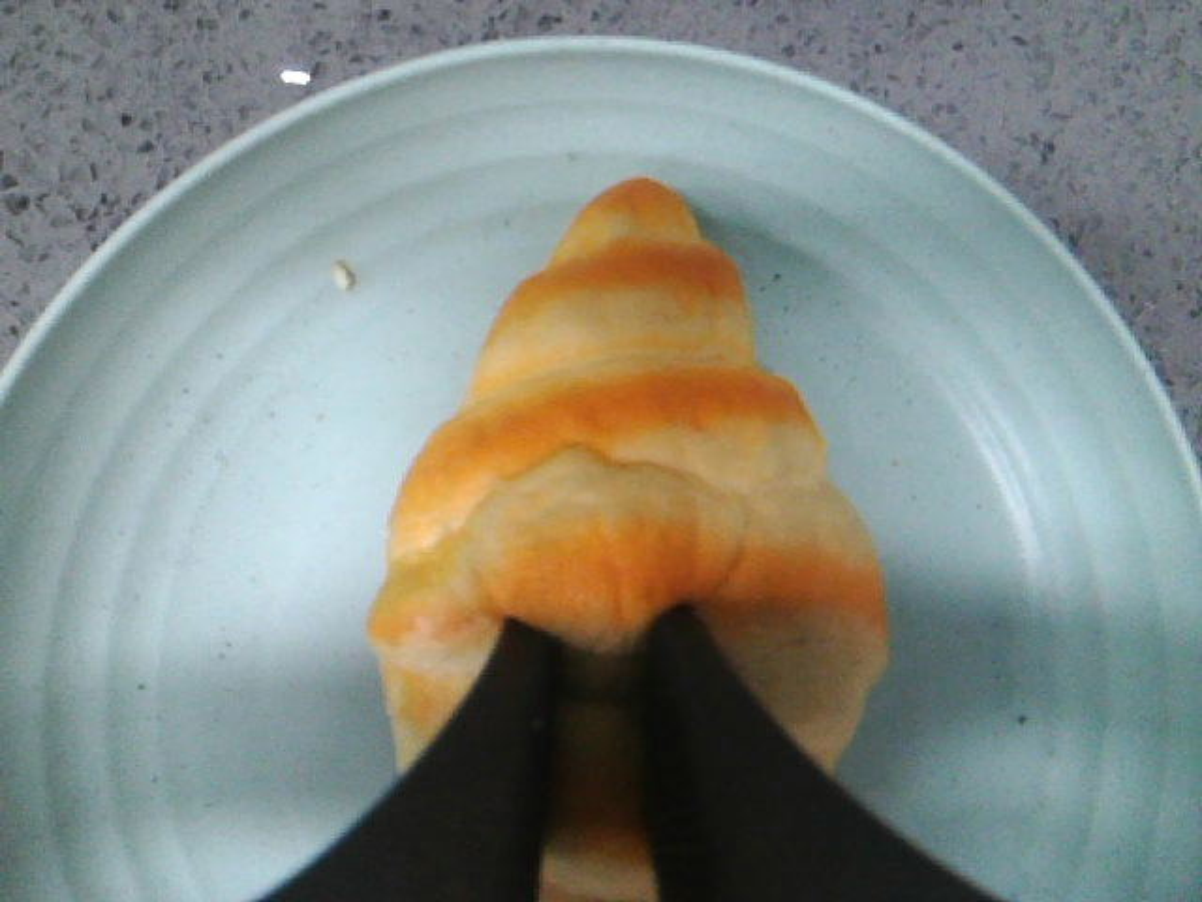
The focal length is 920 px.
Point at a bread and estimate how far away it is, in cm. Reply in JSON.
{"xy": [624, 470], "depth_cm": 11.6}
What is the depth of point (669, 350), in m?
0.133
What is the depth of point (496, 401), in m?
0.127
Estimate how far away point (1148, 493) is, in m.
0.162
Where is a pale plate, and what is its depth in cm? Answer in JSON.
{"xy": [215, 414], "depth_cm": 14.7}
